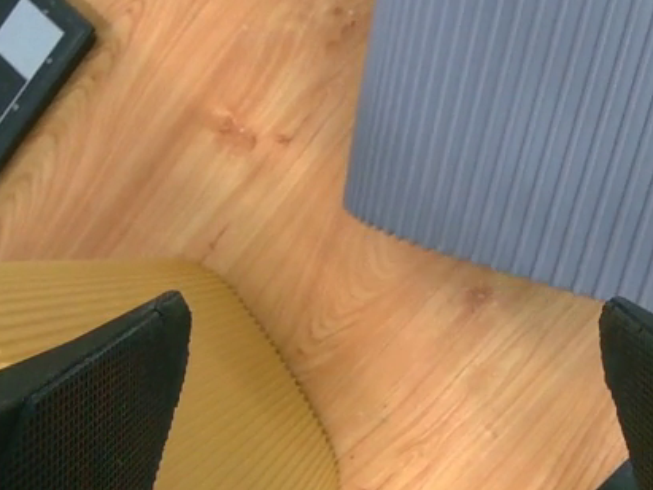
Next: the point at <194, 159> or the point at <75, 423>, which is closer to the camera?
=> the point at <75, 423>
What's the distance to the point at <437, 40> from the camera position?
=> 18.0 centimeters
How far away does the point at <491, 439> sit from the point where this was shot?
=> 37.4 centimeters
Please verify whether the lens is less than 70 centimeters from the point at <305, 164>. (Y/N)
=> Y
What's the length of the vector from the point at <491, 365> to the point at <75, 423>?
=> 30.0 centimeters
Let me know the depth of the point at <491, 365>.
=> 37.1 centimeters
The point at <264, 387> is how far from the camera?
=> 36.0 centimeters
